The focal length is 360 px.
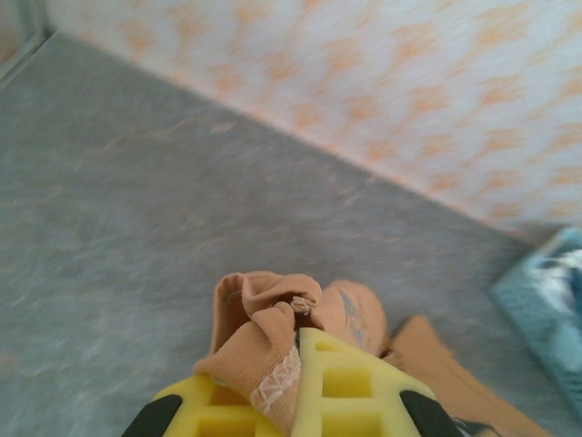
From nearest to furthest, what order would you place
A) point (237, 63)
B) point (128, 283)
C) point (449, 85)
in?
point (128, 283), point (449, 85), point (237, 63)

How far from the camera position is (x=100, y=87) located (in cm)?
51.2

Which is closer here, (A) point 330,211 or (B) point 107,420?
(B) point 107,420

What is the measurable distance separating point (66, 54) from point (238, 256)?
38.8cm

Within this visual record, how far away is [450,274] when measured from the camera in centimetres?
60.8

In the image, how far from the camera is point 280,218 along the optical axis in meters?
0.530

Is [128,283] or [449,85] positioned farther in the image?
[449,85]

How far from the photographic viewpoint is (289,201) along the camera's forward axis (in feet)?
1.801

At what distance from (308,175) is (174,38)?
28.7cm

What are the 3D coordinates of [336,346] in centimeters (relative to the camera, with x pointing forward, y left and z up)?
(7.6, -1.1, -2.7)

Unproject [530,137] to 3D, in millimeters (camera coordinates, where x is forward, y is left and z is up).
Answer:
(537, -370, 124)

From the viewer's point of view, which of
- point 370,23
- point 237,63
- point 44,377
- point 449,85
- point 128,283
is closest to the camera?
point 44,377

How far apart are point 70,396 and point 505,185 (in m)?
0.701

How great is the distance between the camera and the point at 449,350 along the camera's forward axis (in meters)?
0.538

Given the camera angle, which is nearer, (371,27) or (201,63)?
(371,27)

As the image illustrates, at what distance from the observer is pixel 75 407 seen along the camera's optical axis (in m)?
0.347

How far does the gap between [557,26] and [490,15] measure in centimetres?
7.6

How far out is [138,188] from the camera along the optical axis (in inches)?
18.42

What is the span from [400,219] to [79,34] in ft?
1.936

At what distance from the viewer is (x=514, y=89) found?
1.575 feet

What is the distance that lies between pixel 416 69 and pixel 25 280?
21.32 inches

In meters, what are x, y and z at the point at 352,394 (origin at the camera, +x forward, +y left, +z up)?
(0.070, -0.013, -0.034)

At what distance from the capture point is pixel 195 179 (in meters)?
0.505
